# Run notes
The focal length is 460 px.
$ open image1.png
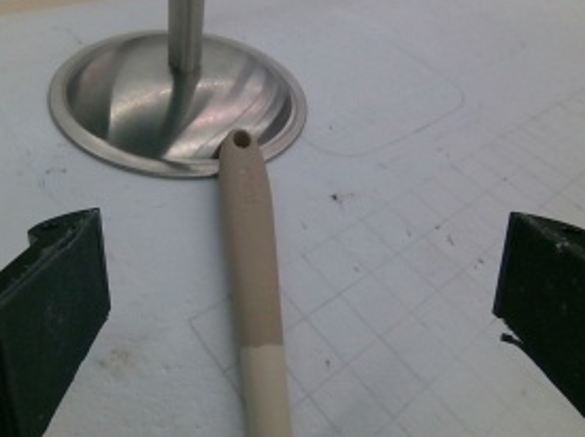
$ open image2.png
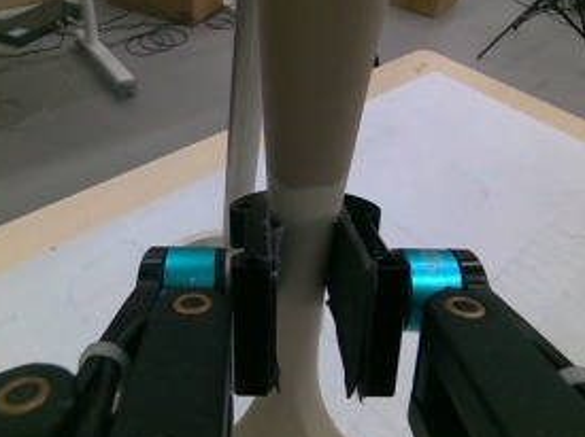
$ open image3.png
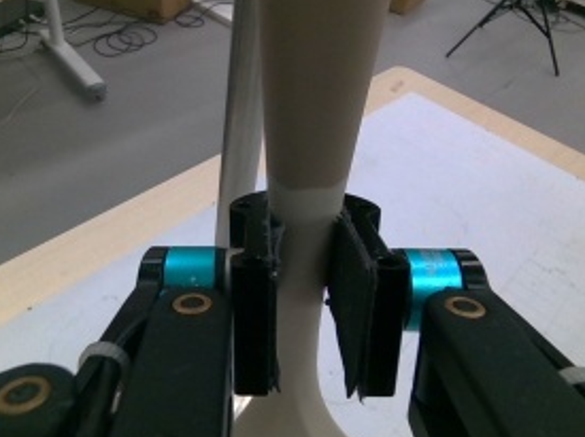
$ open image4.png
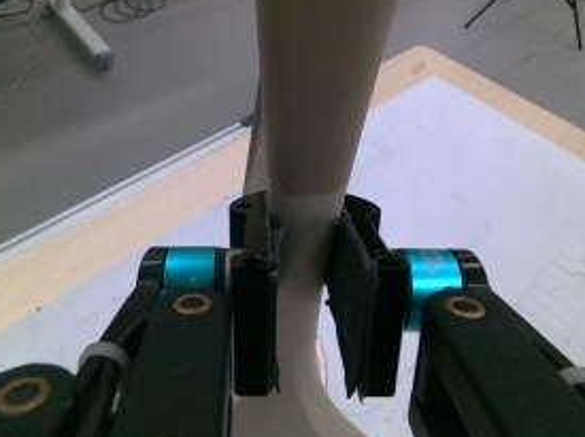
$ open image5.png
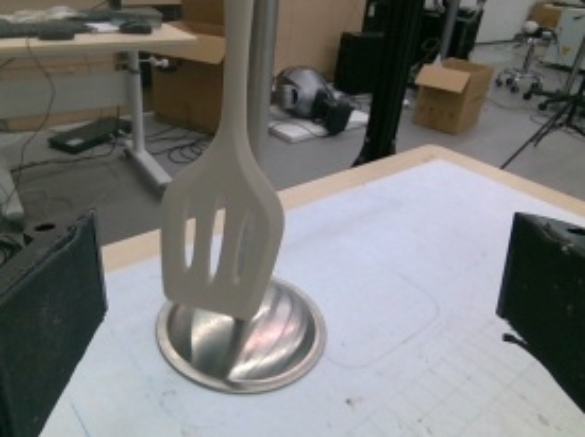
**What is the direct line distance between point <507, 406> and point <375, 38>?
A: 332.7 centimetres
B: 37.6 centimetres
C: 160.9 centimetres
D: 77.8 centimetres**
A

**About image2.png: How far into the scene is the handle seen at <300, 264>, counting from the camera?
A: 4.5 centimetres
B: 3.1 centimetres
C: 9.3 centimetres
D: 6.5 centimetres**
C

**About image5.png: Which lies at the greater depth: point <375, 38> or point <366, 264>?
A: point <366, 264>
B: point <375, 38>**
B

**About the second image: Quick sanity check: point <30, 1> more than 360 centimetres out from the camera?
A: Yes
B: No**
B

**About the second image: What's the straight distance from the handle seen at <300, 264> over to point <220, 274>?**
1.7 centimetres

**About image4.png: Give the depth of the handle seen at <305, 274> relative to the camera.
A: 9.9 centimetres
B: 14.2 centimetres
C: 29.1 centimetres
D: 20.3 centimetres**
A

